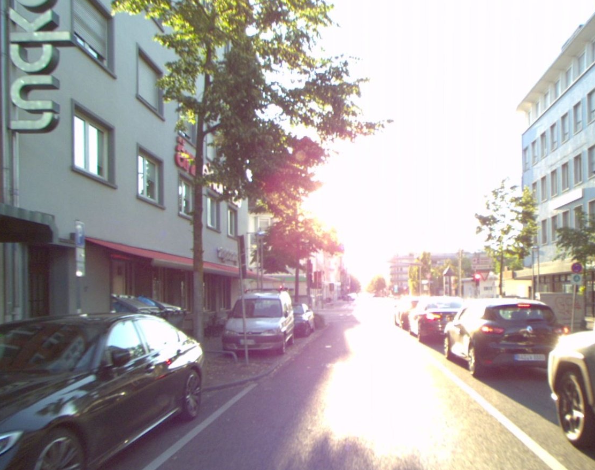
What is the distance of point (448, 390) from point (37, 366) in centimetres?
593

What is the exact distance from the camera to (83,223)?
42.0ft

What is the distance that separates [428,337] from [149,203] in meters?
9.76

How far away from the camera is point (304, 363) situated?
1198cm

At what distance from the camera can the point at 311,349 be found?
15.0 m

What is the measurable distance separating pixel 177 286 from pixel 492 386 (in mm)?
13019

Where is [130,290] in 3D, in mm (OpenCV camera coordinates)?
(-4959, 1757, 15486)

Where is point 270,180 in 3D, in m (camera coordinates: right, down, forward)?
(-0.40, -0.90, 8.74)

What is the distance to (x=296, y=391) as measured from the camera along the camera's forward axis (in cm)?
844

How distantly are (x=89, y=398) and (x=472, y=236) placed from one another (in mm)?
33169

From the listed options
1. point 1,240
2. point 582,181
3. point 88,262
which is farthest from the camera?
point 582,181

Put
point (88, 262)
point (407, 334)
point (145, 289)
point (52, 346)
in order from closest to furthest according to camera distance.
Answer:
point (52, 346)
point (88, 262)
point (145, 289)
point (407, 334)

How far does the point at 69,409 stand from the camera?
12.8 ft

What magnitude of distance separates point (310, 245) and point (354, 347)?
1023cm

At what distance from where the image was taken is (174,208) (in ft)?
61.2

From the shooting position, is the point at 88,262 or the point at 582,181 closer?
the point at 88,262

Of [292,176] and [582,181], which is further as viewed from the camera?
[582,181]

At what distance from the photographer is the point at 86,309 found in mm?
12587

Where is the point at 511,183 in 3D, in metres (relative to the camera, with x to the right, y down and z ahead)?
(13.31, -3.18, 29.24)

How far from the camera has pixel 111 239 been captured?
1407 cm

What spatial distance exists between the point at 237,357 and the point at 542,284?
28.8 meters

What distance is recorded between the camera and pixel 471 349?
804 cm

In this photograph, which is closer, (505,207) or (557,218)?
(505,207)
